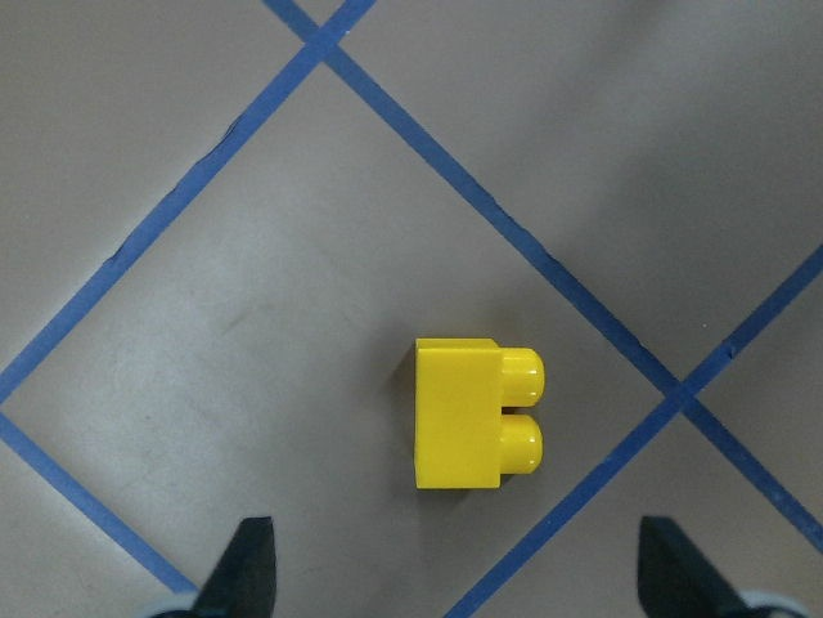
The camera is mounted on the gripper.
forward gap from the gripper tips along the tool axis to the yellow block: 101 millimeters.
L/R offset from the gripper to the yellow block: 11 millimeters to the right.
